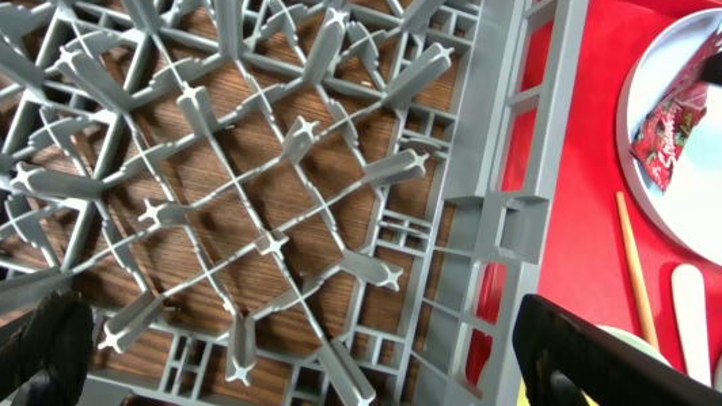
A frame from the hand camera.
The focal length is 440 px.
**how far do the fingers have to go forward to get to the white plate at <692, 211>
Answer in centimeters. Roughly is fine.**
19 centimeters

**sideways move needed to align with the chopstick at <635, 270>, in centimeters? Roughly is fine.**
23 centimeters right

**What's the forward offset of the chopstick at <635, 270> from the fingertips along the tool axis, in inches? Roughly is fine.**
6 inches

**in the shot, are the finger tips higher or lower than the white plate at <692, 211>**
lower

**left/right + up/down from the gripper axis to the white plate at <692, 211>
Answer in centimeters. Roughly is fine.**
27 centimeters right, then 9 centimeters down

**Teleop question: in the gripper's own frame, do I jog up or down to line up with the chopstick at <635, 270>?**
down

